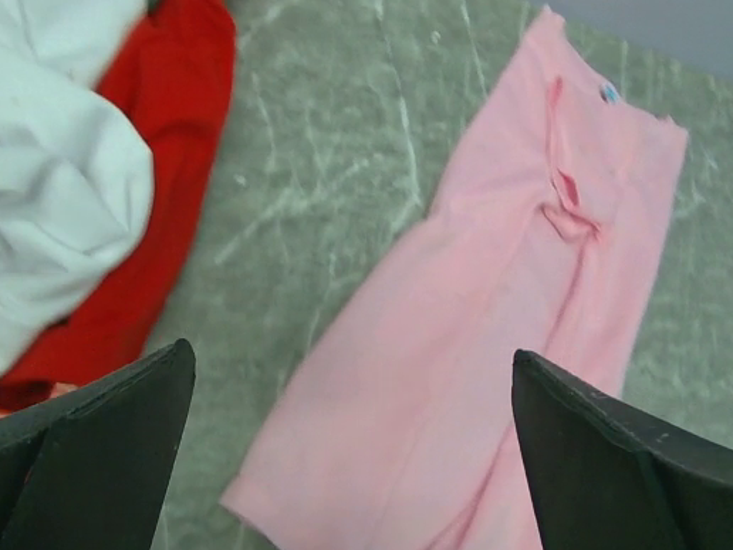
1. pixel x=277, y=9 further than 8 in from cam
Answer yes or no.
Yes.
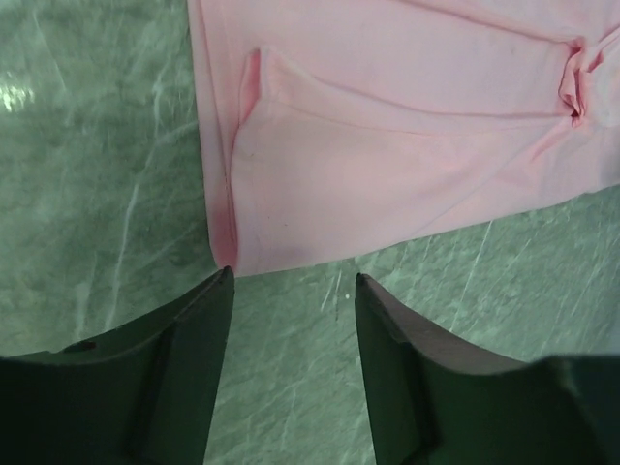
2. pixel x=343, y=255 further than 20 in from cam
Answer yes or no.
No.
